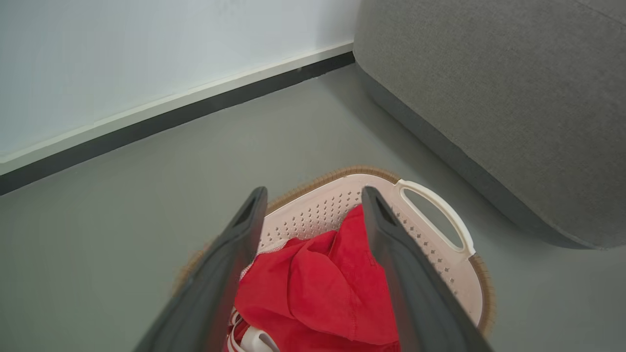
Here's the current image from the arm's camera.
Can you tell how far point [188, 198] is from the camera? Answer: 43.5 cm.
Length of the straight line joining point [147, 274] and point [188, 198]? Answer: It's about 13.9 cm.
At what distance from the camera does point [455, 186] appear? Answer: Point [455, 186] sits about 47.4 cm away.
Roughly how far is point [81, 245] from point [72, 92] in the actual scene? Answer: About 25.7 cm.
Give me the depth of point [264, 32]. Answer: Around 48.5 cm.
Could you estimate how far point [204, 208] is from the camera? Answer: 42.6 cm.
